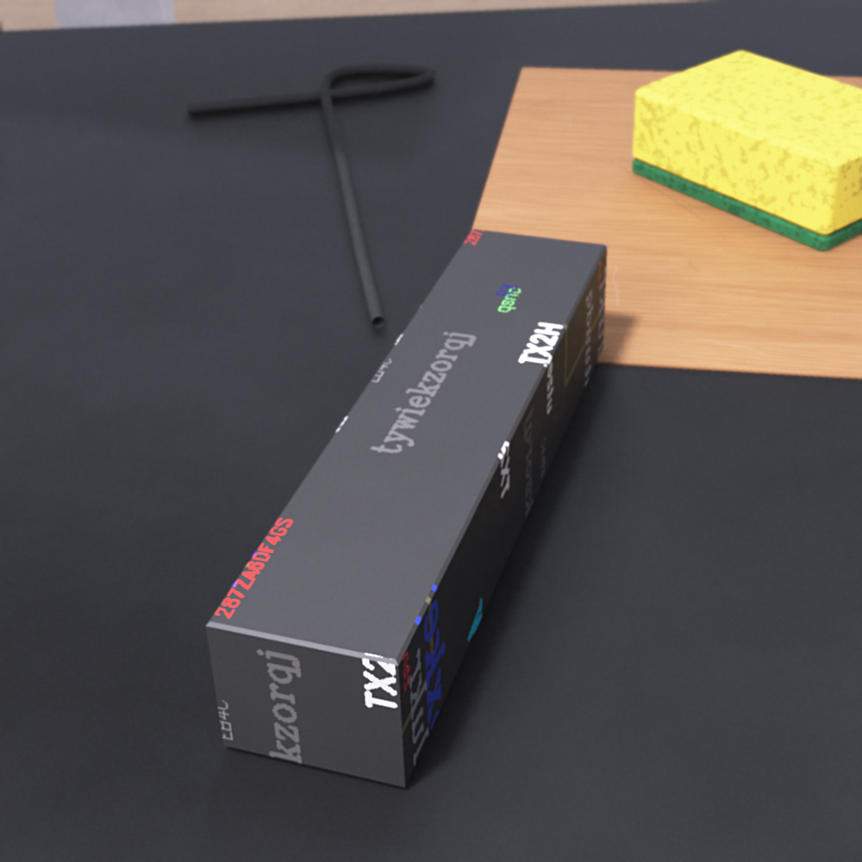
Please compute the straight-line distance between the sponge at pixel x=758, y=146 and the box at pixel x=410, y=515. (in centimeters) Roughly is fine. Digits only.
Answer: 26
If you stretched a string from point x=337, y=514 straight to point x=736, y=771, how long would it be (centimeters)? Roughly is fine. Digits only.
Answer: 11
Out of the sponge at pixel x=758, y=146 and the box at pixel x=410, y=515, which one is the farther away?
Answer: sponge
depth from camera for point x=223, y=451
(in centimeters) Roughly is fine. Digits only.
Answer: 45
How much distance separates the camera from point x=764, y=204 (centimeters)? Roughly is fine. Digits only.
Answer: 55
Measure the straight-line distance from point x=764, y=204 to point x=534, y=383. (in centimeters) Roughly is fine. Digits only.
Answer: 19
Find the depth of point x=534, y=383. (in centimeters) Roughly is fine. Digits only.
Answer: 40
